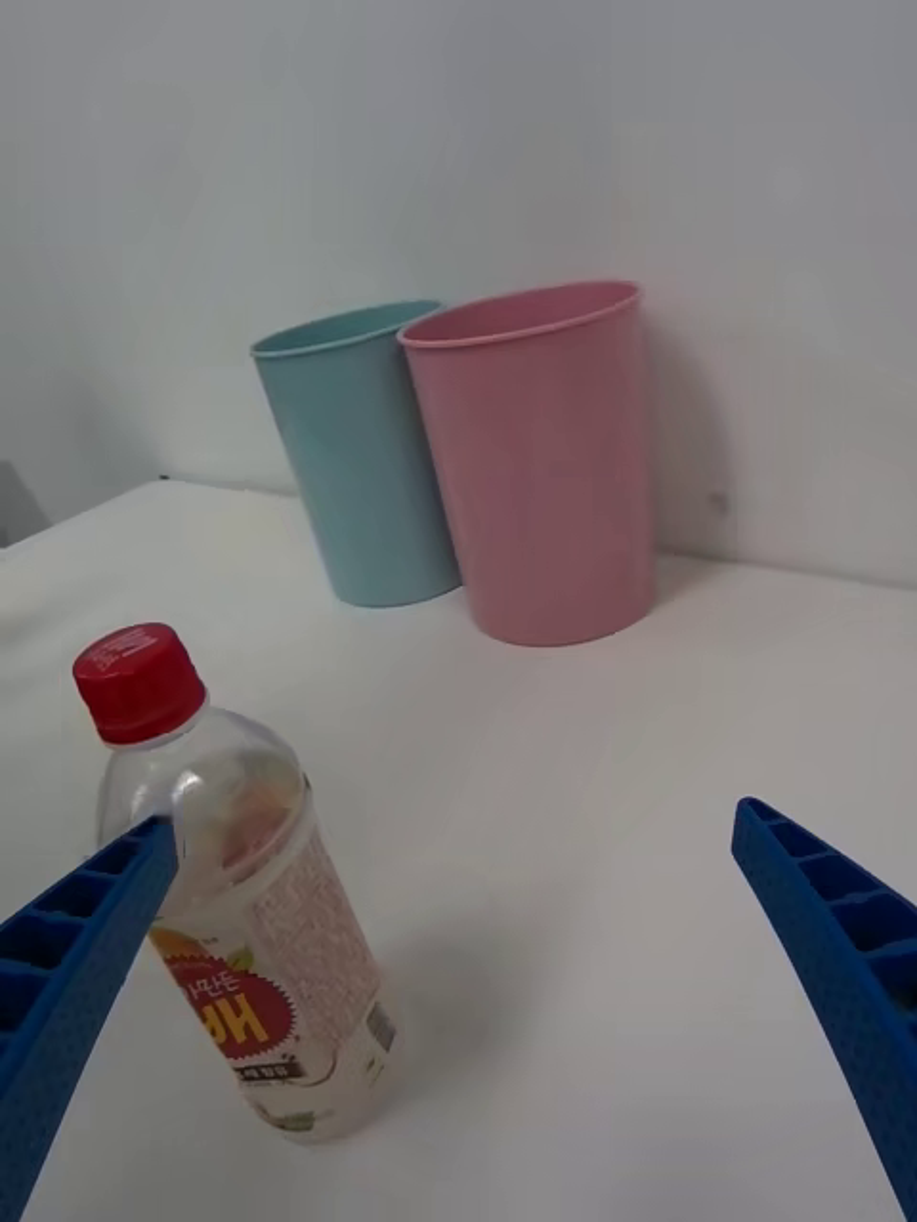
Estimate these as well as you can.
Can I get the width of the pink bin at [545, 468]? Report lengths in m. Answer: Around 0.148 m
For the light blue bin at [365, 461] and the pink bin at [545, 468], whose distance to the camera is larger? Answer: The light blue bin
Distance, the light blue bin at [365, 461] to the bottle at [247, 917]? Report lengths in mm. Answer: Around 415 mm
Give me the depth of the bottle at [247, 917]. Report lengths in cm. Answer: Around 22.8 cm
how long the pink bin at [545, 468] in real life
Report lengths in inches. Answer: Around 10.5 in
